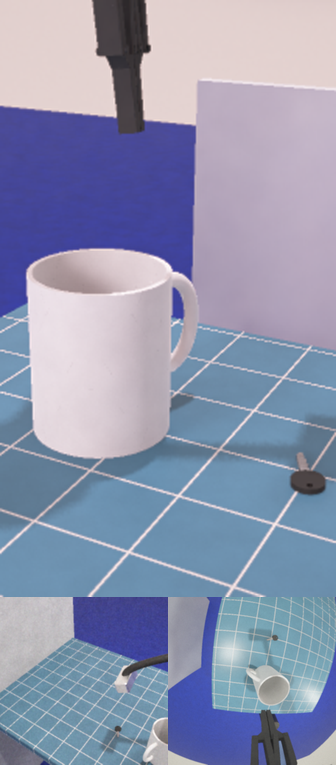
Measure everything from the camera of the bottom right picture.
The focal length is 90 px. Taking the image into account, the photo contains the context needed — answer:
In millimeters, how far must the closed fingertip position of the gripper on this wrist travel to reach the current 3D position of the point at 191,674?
1073

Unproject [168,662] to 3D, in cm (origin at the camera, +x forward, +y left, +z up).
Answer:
(35.0, 48.6, 11.0)

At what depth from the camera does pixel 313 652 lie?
301mm

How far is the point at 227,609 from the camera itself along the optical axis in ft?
0.705

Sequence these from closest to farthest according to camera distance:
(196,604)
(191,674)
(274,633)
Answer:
(274,633), (196,604), (191,674)

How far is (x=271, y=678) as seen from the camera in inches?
12.58

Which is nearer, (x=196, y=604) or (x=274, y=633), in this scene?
(x=274, y=633)

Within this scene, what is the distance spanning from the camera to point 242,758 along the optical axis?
6.348 ft

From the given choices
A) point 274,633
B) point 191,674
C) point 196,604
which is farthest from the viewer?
point 191,674

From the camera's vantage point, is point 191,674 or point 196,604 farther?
point 191,674

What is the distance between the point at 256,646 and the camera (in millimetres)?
274

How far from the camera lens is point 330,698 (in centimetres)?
136.9

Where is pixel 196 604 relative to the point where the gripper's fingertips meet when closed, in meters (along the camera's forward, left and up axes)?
(0.286, 0.459, 0.675)

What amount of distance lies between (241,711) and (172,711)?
5.275ft

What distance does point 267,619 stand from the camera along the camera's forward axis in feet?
0.793

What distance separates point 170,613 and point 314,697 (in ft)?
3.004

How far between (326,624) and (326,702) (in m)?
1.802

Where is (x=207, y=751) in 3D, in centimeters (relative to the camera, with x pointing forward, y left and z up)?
(167.2, 115.7, -190.7)

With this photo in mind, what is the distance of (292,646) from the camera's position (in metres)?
0.286

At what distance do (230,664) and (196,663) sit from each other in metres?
0.680

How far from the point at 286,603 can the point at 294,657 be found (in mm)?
211

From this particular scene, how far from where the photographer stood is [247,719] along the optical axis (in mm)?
1253

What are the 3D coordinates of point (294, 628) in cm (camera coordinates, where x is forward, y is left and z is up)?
(26.0, -15.7, 18.8)

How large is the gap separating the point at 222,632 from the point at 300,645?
281 millimetres

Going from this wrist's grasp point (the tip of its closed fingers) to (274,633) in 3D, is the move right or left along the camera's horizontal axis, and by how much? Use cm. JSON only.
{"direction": "right", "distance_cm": 5.4}
